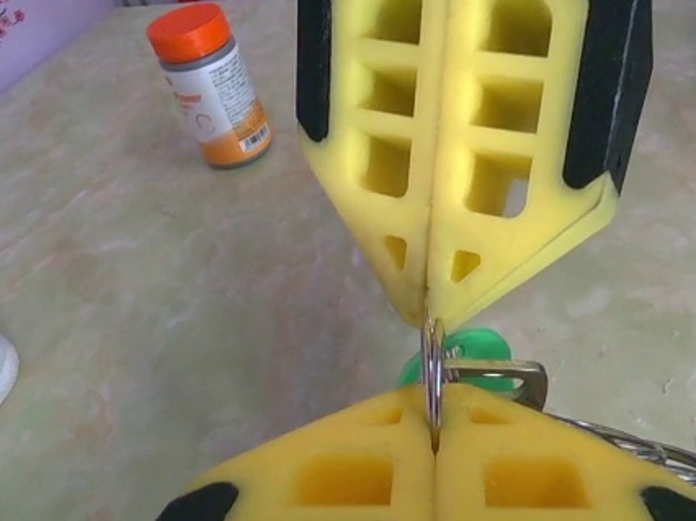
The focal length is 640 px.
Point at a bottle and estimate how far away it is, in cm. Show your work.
Position in the image: (208, 79)
Edges: (179, 9), (245, 163)
Span in pixels = √((245 − 179)² + (163 − 9)²) = 168 px
True span ≈ 11.5 cm
Distance from the camera = focal length × true span / span in pixels = 640 × 11.5 / 168 = 43.8 cm
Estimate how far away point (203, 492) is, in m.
0.063
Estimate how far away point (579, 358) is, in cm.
30.0
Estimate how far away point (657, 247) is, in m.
0.344
